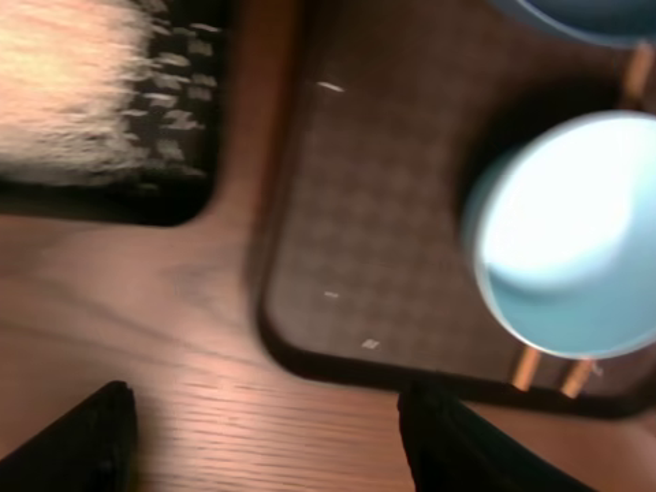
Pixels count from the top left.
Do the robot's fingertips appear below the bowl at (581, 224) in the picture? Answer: yes
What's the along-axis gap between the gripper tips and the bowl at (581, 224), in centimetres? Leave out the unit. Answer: 17.1
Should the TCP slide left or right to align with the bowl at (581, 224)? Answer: right
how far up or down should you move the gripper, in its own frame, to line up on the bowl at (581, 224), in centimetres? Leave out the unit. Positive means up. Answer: -3.1
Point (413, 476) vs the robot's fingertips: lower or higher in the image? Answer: lower
